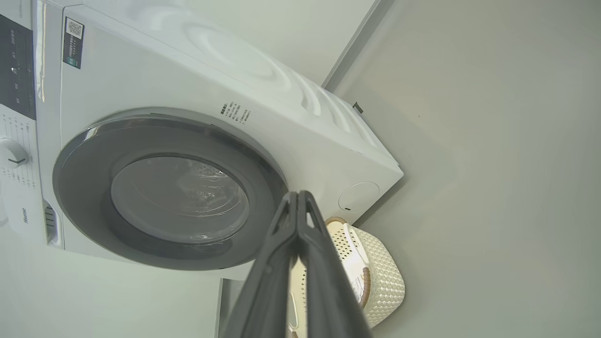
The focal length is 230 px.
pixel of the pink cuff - can't see any pink cuff
